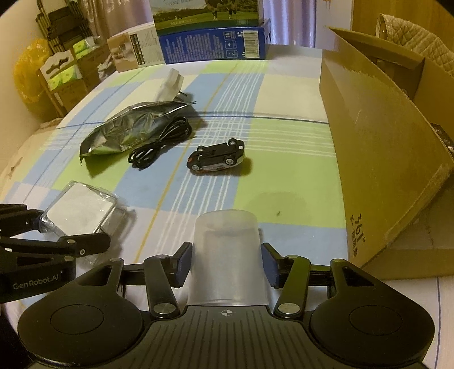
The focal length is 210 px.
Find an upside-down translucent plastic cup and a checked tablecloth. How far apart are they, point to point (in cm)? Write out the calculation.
Upside-down translucent plastic cup: pixel (227, 255), depth ~ 12.2 cm
Checked tablecloth: pixel (284, 148), depth ~ 25.1 cm
Difference in the image plane ~ 11.8 cm
Depth difference = 25.1 - 12.2 = 12.9 cm
Straight-line distance = sqrt(difference in the image plane**2 + depth difference**2) = sqrt(11.8**2 + 12.9**2) = 17.5 cm
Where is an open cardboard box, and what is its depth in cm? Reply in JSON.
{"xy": [383, 142], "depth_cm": 10.2}
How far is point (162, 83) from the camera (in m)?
0.310
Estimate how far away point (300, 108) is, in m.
0.303
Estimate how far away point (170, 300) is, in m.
0.062
